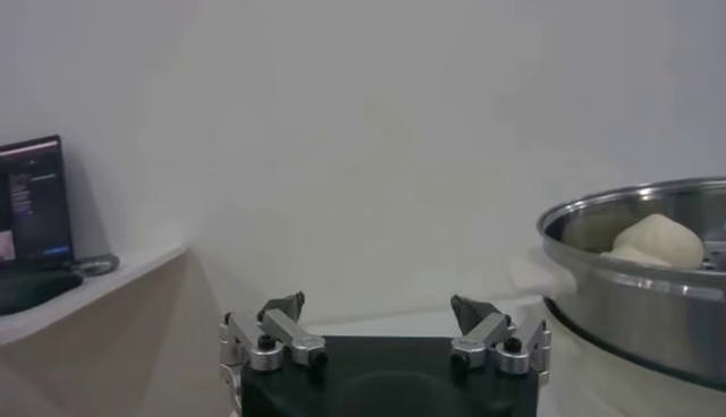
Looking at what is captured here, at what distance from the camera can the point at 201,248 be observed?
750mm

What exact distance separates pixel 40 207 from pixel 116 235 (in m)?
0.151

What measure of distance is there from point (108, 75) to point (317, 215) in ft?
1.607

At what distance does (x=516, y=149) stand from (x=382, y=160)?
0.229 metres

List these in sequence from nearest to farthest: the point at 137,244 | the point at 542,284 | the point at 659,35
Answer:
the point at 542,284, the point at 659,35, the point at 137,244

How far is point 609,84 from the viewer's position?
60.0 centimetres

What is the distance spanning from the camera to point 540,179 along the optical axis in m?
0.638

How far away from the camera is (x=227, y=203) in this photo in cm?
72.5

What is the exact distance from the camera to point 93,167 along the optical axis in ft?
2.473

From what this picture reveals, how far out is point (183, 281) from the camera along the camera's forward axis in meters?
0.770

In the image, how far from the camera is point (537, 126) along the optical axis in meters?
0.625

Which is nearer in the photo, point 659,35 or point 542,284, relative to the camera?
point 542,284

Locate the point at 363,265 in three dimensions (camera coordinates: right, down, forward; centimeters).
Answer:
(0.1, 9.6, 70.7)

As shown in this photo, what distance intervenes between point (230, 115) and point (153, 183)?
0.215 m

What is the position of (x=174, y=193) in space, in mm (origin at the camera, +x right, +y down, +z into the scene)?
(-374, -42, 737)

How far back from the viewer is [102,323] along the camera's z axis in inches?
32.23

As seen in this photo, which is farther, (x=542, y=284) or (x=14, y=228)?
(x=14, y=228)
